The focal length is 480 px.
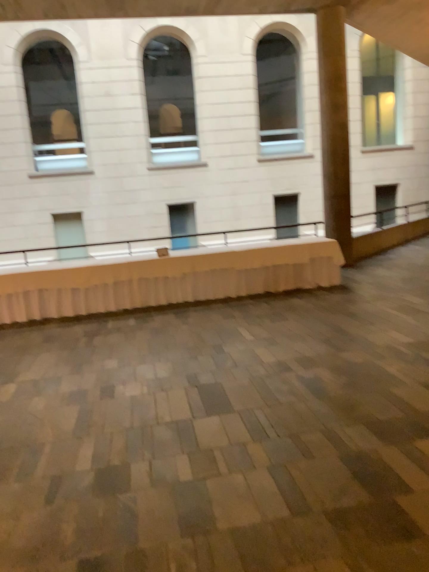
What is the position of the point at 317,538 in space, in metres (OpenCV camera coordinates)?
(0.47, 1.17, 2.14)

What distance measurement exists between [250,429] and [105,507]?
111cm

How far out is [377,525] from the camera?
219 cm

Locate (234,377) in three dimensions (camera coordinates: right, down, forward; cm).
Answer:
(19, 86, 419)

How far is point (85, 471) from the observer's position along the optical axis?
113 inches

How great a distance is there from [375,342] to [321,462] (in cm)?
232

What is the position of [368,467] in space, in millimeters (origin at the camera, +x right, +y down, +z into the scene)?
(871, 1051, 2666)

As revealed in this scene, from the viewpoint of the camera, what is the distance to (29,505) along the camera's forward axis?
8.47 ft

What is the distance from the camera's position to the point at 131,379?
433 centimetres

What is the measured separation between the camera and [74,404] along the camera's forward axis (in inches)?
153

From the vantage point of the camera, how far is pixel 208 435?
10.5 ft

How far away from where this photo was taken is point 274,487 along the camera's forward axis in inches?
100

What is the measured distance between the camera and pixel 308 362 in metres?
4.42

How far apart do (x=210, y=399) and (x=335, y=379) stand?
106 centimetres

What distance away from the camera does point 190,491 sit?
8.44ft

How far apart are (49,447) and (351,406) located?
213cm
